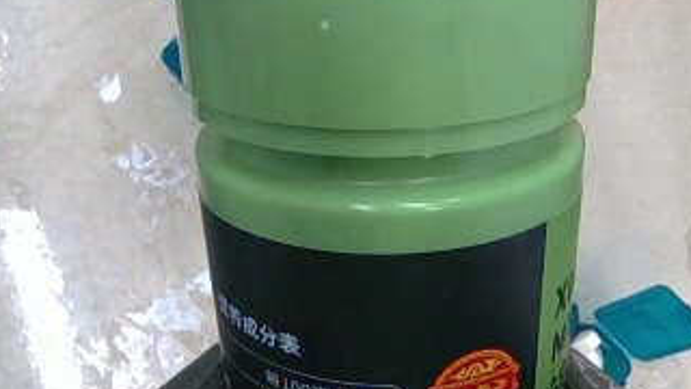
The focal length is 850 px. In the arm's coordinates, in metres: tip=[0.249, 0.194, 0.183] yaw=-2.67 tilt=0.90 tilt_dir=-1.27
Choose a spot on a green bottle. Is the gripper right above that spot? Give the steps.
Green bottle: pixel (387, 314)
Where the gripper would land: (399, 361)
Offset right in the picture ≈ -0.012 m
Offset up in the picture ≈ 0.010 m
Picture right, in the arm's axes = (cos(yaw), sin(yaw)) = (cos(-2.67), sin(-2.67)) = (-0.891, -0.454)
Picture up, in the arm's axes = (-sin(yaw), cos(yaw)) = (0.454, -0.891)
Move = offset right × picture right + offset up × picture up = -0.012 × (-0.891, -0.454) + 0.010 × (0.454, -0.891) = (0.015, -0.003) m
Target = tip + move = (0.249, 0.194) + (0.015, -0.003) = (0.264, 0.191) m
Distance to move = √(0.015² + (-0.003)²) = 0.015 m
Lined up (within 0.02 m)? 0.015 < 0.02, so yes
